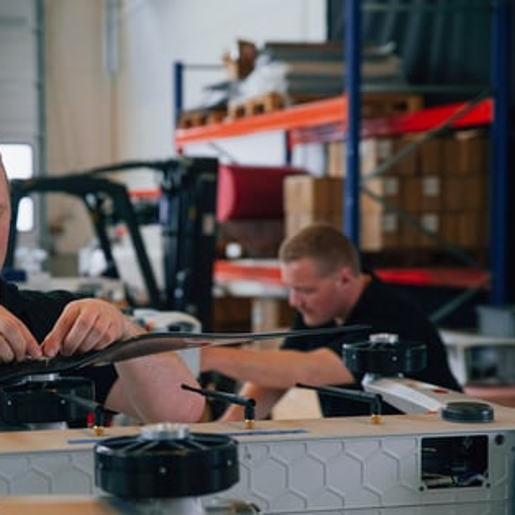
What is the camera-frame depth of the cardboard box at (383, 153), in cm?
702.7
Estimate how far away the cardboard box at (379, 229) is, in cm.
701.6
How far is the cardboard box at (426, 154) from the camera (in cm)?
703.1
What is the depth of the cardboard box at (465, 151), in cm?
702.3
